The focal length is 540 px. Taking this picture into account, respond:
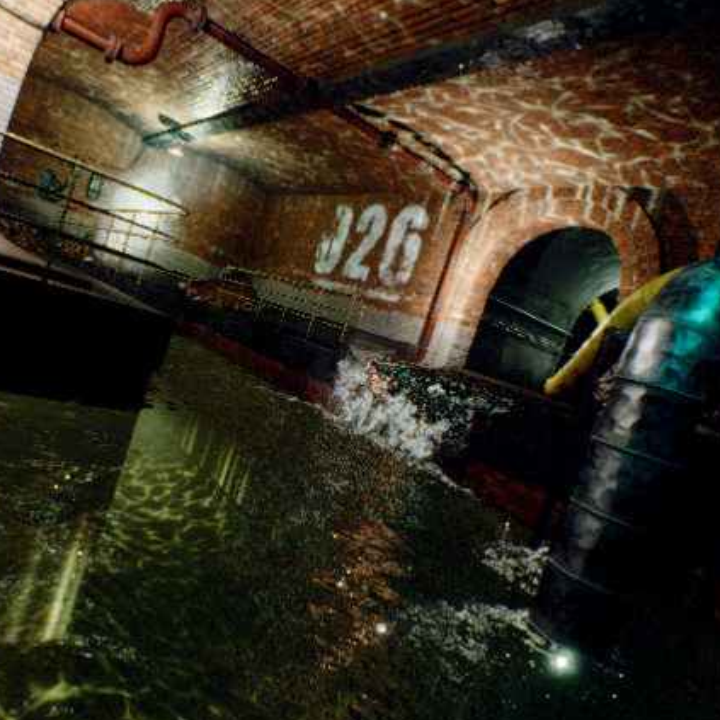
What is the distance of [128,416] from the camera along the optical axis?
21.1 ft

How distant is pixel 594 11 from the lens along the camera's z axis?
5614 millimetres

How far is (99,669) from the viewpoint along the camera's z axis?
669 cm

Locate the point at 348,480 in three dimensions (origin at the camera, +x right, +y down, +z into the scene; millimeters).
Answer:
(-275, 2298, 10493)

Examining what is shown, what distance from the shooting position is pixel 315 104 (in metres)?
9.86

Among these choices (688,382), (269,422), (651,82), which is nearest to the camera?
(688,382)

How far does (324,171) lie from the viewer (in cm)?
1546

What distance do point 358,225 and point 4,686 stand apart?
12994mm

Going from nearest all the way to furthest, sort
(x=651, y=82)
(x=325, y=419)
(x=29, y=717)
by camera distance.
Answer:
(x=29, y=717) → (x=651, y=82) → (x=325, y=419)

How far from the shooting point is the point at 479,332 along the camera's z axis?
45.9 feet

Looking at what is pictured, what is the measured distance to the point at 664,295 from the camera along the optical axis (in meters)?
4.36

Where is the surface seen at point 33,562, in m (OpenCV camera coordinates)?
(-3.87, 2.39, 6.11)

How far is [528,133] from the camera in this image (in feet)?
32.0

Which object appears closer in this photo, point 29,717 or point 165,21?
point 29,717

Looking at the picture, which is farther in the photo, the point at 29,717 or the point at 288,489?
the point at 288,489

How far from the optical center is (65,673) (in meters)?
6.37

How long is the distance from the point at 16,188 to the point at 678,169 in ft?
53.5

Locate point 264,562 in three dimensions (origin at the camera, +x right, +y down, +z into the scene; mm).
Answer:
(-2013, 4171, 11195)

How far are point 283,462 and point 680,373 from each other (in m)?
9.23

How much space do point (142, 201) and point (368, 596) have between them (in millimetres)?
14103

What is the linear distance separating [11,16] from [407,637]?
1030 cm

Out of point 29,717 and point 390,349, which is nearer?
point 29,717

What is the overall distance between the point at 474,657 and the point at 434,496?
7.48 feet
